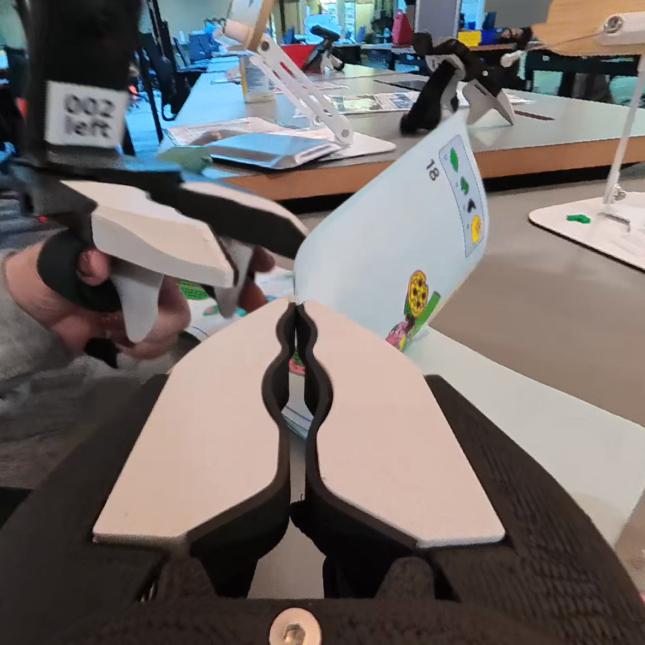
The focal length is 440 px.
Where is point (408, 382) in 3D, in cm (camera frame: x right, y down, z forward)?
(1.8, 1.3, 9.4)

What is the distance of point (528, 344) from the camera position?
292mm

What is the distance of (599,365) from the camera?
272 millimetres

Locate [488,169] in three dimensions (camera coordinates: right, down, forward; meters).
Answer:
(0.197, -0.183, 0.544)

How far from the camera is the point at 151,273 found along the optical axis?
157mm

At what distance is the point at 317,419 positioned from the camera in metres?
0.10

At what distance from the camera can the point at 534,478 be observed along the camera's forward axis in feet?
0.24

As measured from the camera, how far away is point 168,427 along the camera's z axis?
80mm

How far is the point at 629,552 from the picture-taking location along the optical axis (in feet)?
0.58

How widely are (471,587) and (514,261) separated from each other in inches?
14.81

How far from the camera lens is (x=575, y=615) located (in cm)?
5.6

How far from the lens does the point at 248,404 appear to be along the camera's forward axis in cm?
8.7

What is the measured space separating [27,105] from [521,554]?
257 mm

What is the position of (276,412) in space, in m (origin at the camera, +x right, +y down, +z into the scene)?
(-0.011, 0.022, 0.104)

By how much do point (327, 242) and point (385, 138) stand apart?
54.9cm
